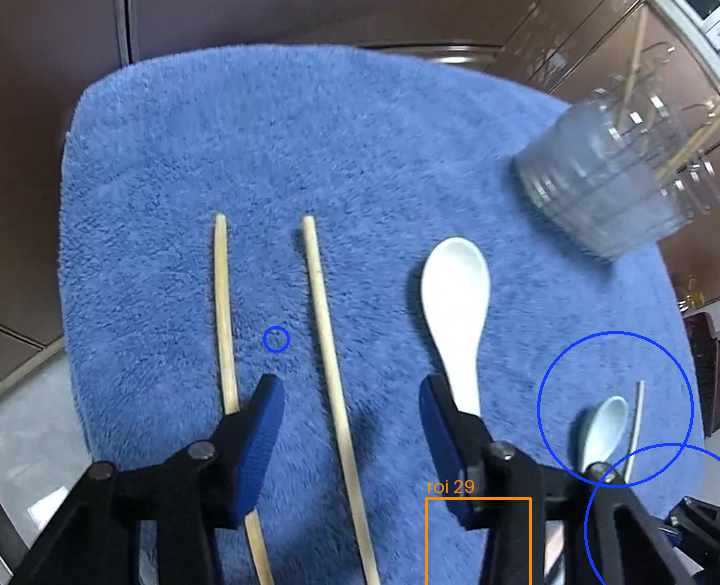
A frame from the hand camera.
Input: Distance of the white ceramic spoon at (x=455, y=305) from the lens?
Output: The camera is 0.174 m from the white ceramic spoon at (x=455, y=305).
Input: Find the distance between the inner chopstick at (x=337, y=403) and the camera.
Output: The inner chopstick at (x=337, y=403) sits about 0.143 m away.
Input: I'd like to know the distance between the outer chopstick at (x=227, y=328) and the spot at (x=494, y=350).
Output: I'd say 0.138 m.
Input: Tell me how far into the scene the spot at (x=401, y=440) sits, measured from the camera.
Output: Estimated at 0.150 m.
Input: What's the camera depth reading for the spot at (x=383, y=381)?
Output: It's 0.156 m away.
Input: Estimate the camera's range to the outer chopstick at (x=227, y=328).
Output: Depth: 0.137 m.
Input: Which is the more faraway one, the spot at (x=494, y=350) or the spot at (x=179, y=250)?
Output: The spot at (x=494, y=350) lies farther out.
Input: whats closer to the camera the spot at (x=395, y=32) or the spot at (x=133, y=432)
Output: The spot at (x=133, y=432), it seems.
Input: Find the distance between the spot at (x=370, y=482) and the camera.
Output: About 0.139 m from the camera.
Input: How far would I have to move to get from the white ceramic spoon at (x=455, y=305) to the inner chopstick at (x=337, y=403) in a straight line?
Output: Best guess: 0.076 m.
